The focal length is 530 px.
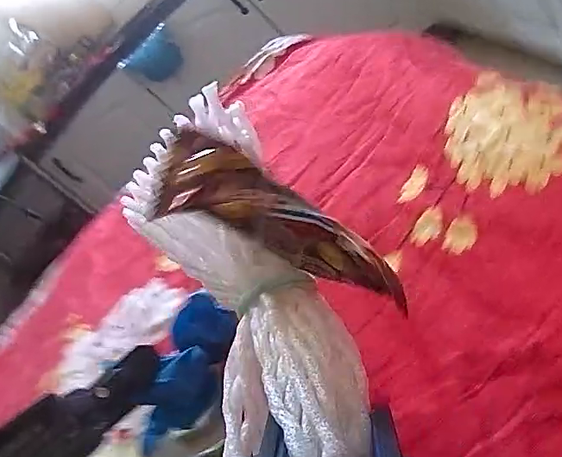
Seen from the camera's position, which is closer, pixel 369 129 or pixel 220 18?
pixel 369 129

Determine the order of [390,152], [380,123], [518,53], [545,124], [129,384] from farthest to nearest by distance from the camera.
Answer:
[518,53]
[380,123]
[390,152]
[129,384]
[545,124]

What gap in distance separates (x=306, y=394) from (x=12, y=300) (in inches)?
71.50

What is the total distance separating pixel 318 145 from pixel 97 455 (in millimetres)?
257

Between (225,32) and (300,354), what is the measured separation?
62.22 inches

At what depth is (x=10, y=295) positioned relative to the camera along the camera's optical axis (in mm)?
1665

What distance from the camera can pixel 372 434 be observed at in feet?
0.341

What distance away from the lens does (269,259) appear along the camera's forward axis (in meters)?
0.155

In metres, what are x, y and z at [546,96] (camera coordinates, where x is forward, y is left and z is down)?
(0.222, -0.123, -0.065)

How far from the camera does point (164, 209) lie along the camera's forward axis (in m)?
0.167

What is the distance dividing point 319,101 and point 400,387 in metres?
0.273

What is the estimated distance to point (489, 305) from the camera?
18.0 centimetres

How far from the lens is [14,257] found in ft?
5.742

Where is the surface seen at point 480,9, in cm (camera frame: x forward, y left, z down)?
(124.4, -50.6, -59.3)

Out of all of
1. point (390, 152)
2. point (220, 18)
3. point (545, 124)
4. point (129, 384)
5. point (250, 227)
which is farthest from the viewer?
point (220, 18)

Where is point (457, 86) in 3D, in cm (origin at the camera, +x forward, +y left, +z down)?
(27.0, -9.4, -7.9)

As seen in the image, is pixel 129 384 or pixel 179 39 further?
pixel 179 39

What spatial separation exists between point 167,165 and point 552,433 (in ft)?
0.474

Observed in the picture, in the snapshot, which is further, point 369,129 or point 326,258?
point 369,129

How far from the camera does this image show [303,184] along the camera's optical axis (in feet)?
1.119

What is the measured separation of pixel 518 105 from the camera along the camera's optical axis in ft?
0.734

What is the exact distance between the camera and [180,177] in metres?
0.163

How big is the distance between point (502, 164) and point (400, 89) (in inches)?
4.83
